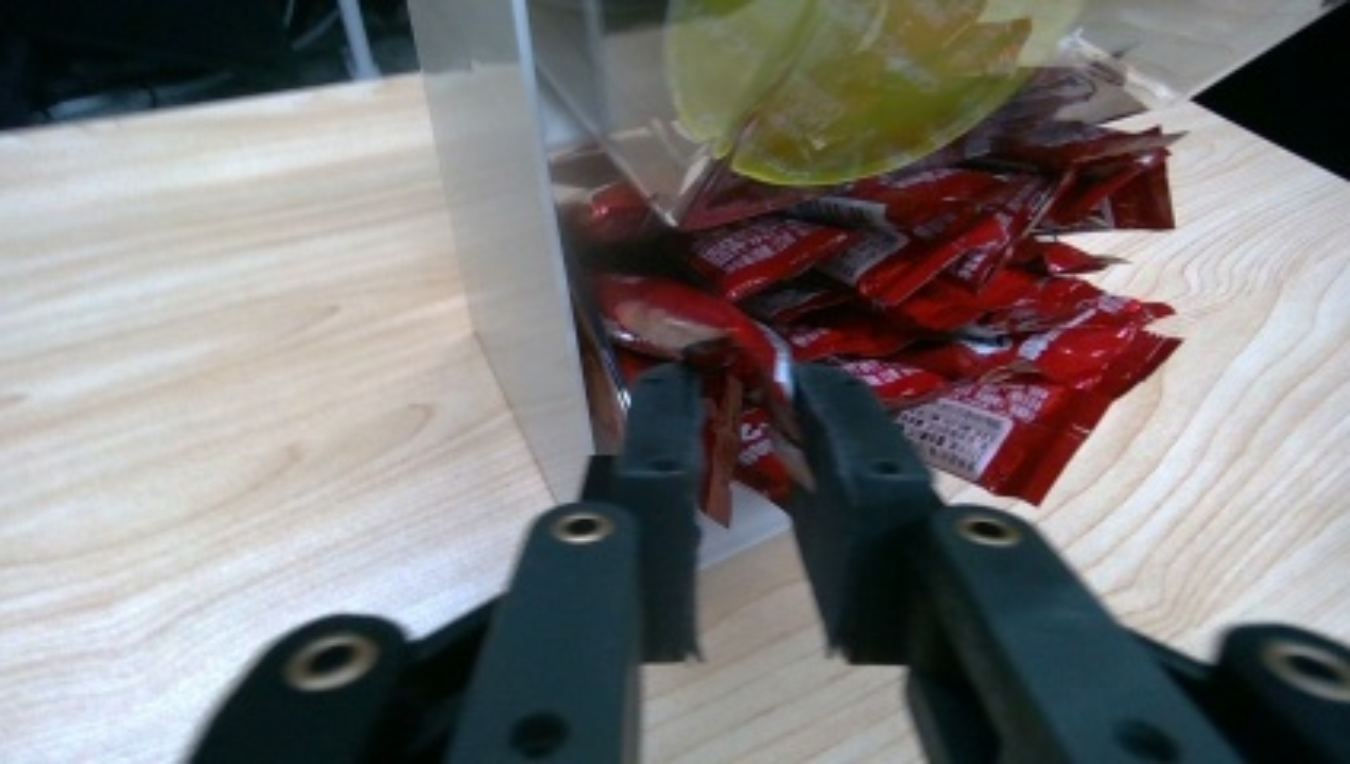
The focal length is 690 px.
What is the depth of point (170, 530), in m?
0.201
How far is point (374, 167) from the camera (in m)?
0.325
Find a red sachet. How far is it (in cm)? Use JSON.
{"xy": [746, 256], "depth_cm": 12.0}
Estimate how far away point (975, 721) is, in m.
0.064
